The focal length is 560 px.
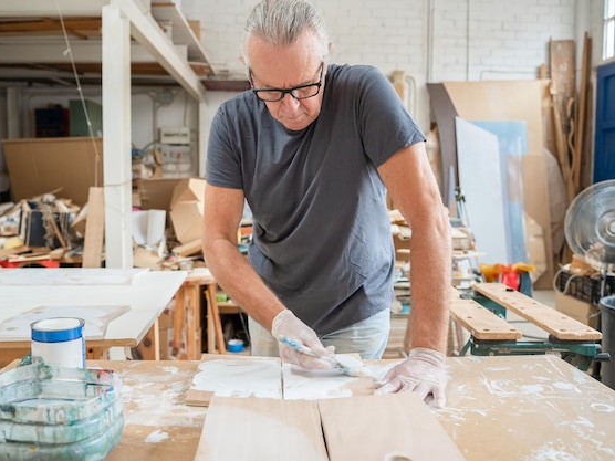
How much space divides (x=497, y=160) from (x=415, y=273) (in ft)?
17.8

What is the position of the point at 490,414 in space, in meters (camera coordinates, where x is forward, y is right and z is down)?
(1.12, 0.37, 0.37)

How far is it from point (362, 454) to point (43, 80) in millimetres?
6420

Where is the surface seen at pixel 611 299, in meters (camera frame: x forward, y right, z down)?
(3.34, 1.81, 0.41)

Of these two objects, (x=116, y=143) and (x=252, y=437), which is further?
(x=116, y=143)

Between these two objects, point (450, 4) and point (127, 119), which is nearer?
point (127, 119)

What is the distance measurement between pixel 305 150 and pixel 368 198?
0.73ft

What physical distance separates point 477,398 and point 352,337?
48cm

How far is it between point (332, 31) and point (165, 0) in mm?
3173

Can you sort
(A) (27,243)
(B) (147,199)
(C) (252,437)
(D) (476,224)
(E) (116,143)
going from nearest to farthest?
(C) (252,437), (E) (116,143), (A) (27,243), (B) (147,199), (D) (476,224)

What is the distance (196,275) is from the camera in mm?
3842

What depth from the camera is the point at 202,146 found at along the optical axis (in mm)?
6419

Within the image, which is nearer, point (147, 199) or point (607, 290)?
point (607, 290)

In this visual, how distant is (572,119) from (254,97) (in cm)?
602

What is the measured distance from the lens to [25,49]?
176 inches

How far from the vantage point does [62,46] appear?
4.48m

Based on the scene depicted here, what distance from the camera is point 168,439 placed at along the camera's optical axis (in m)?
1.00

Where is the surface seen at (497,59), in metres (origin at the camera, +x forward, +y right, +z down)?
(6.65, 2.26, -2.04)

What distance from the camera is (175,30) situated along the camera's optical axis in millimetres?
4612

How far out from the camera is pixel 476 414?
1.12 m

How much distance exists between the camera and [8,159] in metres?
5.24

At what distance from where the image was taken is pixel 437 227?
1395 millimetres

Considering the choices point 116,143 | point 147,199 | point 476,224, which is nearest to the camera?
point 116,143
